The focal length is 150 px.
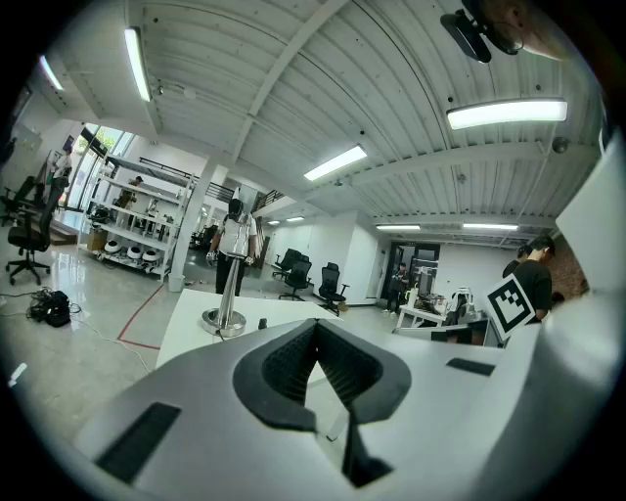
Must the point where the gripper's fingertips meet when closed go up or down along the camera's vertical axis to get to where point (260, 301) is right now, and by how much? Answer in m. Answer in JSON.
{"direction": "down", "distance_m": 0.239}

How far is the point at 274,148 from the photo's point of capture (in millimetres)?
2430

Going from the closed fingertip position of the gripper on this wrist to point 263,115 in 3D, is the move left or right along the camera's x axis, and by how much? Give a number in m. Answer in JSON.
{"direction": "left", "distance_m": 0.782}

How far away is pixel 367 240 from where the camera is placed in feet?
15.28

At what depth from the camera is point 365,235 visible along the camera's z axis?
4.57 meters

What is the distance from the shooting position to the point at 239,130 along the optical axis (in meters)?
2.04

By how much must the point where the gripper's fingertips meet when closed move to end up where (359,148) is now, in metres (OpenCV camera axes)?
(0.543, -1.320, 1.476)

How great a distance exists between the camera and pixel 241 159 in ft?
9.51

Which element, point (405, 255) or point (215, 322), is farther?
point (405, 255)

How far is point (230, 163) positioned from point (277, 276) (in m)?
3.66

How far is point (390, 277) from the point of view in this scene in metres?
5.52

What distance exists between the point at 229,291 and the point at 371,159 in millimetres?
2753

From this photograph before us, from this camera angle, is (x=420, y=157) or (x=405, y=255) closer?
(x=420, y=157)

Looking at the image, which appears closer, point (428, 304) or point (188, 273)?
point (428, 304)

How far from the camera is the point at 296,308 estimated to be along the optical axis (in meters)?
0.84

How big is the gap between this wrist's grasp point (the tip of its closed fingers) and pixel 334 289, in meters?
3.54

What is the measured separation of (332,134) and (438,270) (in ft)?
18.04

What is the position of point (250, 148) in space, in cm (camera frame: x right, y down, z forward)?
(-129.4, -205.5, 249.9)

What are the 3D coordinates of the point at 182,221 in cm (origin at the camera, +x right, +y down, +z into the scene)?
(-271.8, -58.1, 240.2)

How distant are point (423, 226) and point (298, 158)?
167.57 inches

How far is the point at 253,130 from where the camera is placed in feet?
6.64

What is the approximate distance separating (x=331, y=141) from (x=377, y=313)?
4549mm

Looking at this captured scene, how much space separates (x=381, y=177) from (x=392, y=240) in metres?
4.14

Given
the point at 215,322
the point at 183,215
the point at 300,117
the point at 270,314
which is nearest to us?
the point at 215,322

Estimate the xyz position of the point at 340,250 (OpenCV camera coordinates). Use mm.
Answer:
(762, 31, 4315)

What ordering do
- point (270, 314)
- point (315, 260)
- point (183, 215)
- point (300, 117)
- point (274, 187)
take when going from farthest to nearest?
1. point (315, 260)
2. point (274, 187)
3. point (183, 215)
4. point (300, 117)
5. point (270, 314)

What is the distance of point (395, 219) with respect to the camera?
4055 millimetres
